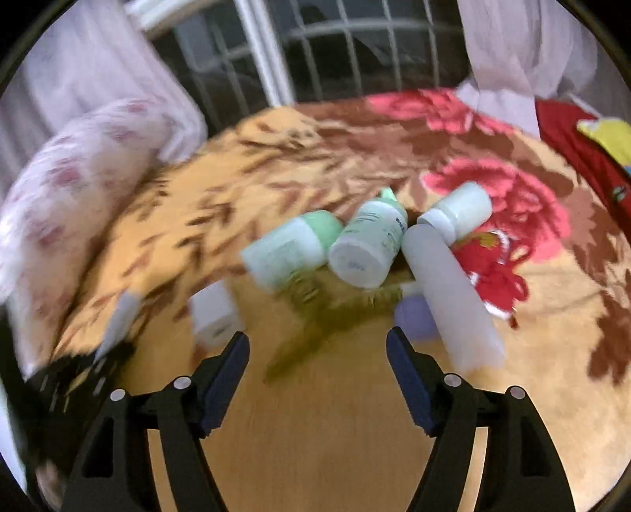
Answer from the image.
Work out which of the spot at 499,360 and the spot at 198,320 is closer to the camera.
the spot at 499,360

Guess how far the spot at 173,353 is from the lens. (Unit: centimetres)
approx. 17.1cm

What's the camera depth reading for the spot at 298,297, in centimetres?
approx. 17.5cm

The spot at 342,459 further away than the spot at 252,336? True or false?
false

